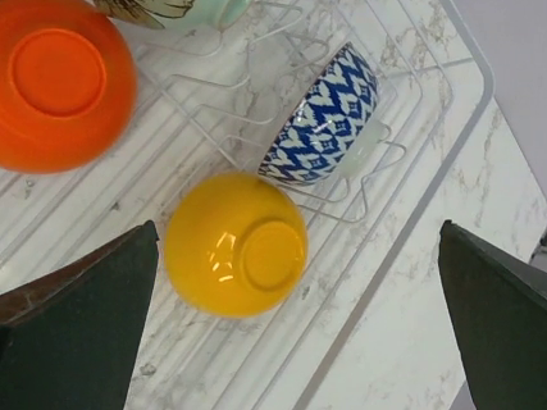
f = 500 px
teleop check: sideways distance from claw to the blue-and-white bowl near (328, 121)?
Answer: Close to 1.9 centimeters to the right.
